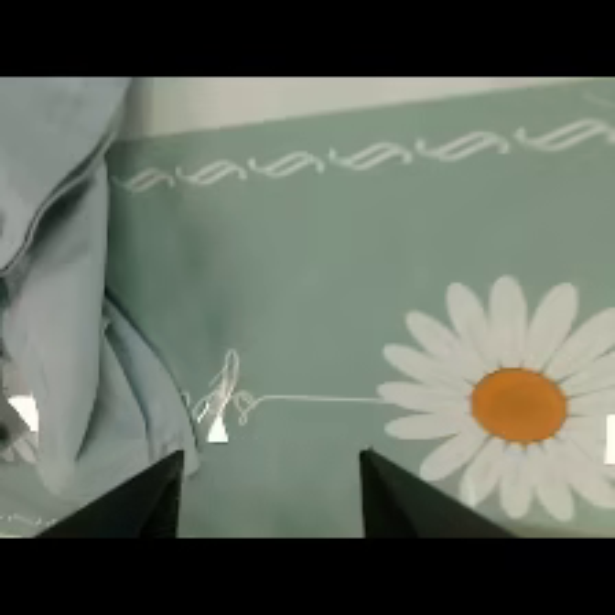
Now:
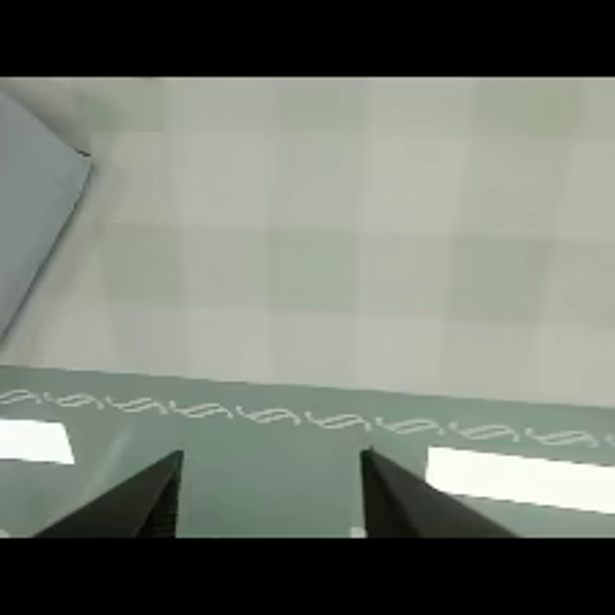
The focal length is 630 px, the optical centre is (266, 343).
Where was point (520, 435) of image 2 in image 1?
out of view
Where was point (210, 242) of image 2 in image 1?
out of view
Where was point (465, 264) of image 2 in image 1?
out of view
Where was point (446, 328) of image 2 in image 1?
out of view
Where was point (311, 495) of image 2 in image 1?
[360, 272]
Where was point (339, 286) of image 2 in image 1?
out of view
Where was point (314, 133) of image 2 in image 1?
out of view
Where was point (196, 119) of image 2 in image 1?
out of view
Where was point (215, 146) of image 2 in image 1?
out of view
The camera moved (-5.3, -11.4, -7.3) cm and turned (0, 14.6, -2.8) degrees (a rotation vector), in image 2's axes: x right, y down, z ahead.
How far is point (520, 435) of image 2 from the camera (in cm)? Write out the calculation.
In image 1: out of view, so can't triangulate
Estimated depth: about 31.0 cm
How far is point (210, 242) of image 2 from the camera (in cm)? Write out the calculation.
In image 1: out of view, so can't triangulate
Estimated depth: about 28.7 cm
